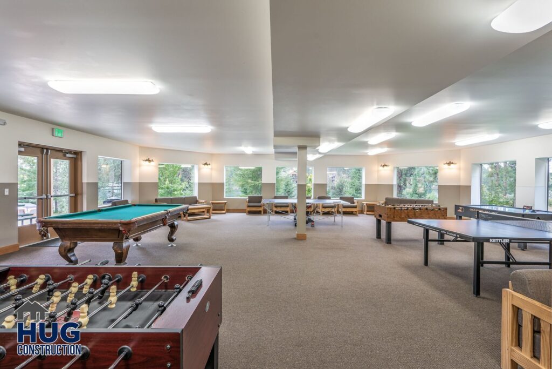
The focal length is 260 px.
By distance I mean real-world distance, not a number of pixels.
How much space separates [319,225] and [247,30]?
717cm

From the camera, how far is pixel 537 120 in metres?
5.10

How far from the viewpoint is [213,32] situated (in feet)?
7.47

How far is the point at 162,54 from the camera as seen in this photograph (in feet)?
8.70

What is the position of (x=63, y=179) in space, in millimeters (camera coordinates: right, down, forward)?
(-5458, -139, 6637)

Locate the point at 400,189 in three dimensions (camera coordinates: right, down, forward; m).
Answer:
(5.67, 0.25, 11.77)

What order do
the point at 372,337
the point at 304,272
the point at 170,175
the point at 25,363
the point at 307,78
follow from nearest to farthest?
the point at 25,363, the point at 372,337, the point at 307,78, the point at 304,272, the point at 170,175

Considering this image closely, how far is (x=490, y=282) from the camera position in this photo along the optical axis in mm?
3654

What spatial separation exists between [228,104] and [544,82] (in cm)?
430

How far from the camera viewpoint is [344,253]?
5.10 metres

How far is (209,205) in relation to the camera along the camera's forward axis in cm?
1034

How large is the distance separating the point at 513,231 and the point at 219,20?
14.3 feet

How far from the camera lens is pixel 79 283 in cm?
168

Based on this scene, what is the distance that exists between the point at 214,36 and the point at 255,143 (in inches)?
243

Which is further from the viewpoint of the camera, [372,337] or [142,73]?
[142,73]

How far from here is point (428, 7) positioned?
64.7 inches

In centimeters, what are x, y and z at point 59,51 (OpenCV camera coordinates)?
(-219, -134, 260)

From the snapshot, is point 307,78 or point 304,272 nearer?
point 307,78

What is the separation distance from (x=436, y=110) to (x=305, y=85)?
2752 millimetres

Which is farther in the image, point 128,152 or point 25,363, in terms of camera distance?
point 128,152

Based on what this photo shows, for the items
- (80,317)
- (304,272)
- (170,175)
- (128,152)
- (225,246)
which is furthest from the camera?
(170,175)

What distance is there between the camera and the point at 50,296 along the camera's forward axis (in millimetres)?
1548

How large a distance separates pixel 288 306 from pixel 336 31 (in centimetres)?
273
